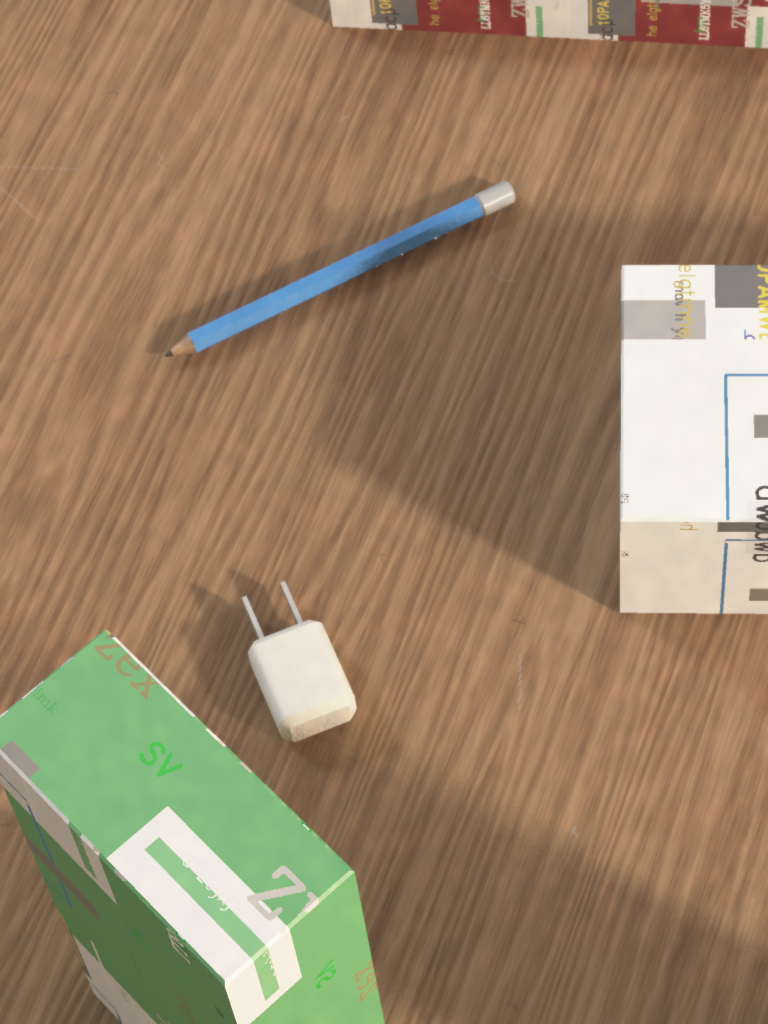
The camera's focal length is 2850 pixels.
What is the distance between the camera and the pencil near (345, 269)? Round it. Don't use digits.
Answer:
ninety-four centimetres
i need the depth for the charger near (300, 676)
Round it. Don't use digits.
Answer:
eighty-five centimetres
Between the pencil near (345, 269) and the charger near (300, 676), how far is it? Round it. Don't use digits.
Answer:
fifteen centimetres
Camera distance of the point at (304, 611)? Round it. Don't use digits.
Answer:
eighty-eight centimetres
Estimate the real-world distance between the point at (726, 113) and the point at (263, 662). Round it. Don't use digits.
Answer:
twenty-six centimetres
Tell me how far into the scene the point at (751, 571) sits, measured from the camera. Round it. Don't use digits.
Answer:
eighty-five centimetres
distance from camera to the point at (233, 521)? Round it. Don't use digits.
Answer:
ninety centimetres
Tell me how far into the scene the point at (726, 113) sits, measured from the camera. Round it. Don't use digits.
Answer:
ninety-seven centimetres
